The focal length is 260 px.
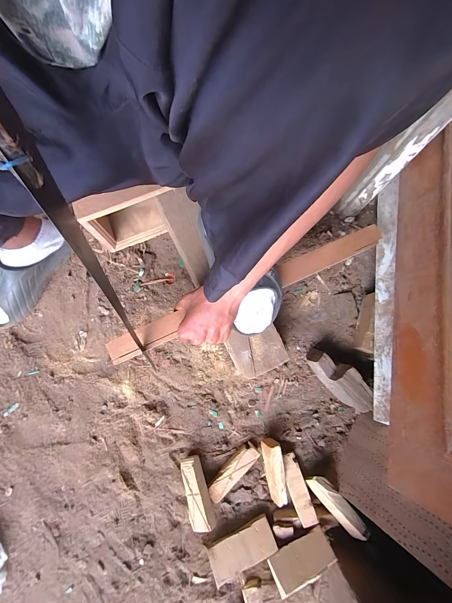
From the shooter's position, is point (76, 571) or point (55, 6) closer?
point (55, 6)

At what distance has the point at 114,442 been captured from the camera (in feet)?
1.850

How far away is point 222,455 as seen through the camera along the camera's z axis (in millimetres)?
557

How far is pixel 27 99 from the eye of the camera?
12.04 inches

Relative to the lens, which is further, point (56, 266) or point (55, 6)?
point (56, 266)

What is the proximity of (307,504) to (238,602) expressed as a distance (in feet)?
0.705

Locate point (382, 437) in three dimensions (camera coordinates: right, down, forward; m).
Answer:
(0.300, 0.260, 0.506)

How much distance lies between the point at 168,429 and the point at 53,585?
0.340m

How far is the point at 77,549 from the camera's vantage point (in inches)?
20.49

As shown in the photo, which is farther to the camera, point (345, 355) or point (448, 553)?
point (345, 355)

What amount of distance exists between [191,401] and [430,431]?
0.423m

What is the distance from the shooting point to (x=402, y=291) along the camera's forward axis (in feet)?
1.492

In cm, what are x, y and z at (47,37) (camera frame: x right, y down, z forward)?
(-16.7, -24.6, 24.7)

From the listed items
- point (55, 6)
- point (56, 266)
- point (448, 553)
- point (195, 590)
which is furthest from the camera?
point (56, 266)

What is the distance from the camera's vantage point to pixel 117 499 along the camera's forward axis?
0.534 meters

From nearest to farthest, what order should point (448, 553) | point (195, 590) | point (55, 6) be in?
point (55, 6) < point (448, 553) < point (195, 590)

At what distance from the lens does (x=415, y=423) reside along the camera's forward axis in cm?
38.8

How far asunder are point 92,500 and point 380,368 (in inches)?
24.95

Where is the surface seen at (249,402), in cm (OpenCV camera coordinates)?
(5.1, 22.1, 58.2)

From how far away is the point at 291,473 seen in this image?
1.728ft

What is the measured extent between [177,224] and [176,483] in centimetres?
53.2

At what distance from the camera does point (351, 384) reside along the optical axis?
0.531 metres

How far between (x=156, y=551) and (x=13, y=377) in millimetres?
463
